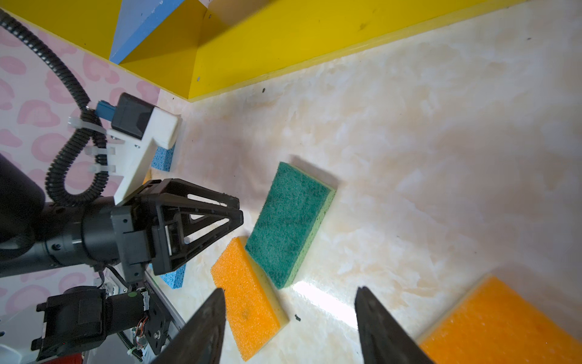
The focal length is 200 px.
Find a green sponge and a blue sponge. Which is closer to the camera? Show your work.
Green sponge: at (298, 202), depth ≈ 21.9 cm
Blue sponge: at (162, 158), depth ≈ 46.5 cm
Depths: 21.9 < 46.5
Closer to the camera: green sponge
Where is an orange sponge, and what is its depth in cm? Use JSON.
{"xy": [494, 329], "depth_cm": 12.2}
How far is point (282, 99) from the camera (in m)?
0.283
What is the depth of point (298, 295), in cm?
22.5
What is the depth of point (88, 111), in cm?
16.8
